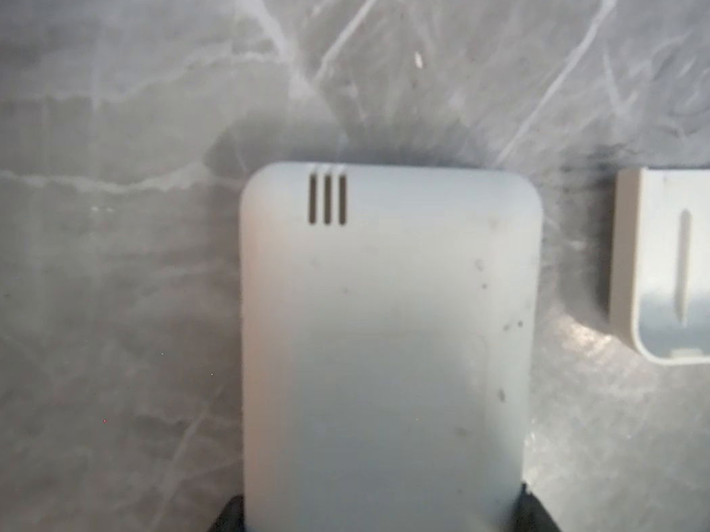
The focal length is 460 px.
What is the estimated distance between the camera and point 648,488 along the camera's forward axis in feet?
0.34

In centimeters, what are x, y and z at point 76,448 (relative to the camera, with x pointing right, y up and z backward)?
(-5.7, -3.5, -9.8)

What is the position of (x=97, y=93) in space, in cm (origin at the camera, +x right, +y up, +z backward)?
(-4.8, 3.0, -8.9)

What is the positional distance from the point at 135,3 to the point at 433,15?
56 mm

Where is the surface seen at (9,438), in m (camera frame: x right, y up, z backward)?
(-0.069, -0.033, -0.097)

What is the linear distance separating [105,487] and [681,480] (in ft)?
0.43

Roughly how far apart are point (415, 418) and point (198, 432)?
0.156ft

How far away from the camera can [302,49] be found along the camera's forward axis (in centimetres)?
8.9

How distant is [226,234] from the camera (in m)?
0.09

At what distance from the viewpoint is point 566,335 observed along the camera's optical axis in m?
0.10

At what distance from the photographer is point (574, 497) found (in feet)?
0.34

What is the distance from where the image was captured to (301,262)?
7.7 cm

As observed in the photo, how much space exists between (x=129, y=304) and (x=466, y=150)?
7.4cm

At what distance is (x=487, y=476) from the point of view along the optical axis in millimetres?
82

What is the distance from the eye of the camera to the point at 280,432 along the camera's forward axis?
0.08 meters

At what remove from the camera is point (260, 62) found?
8.9 centimetres

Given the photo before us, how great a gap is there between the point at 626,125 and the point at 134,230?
0.10 metres

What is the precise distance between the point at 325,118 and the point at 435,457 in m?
0.06
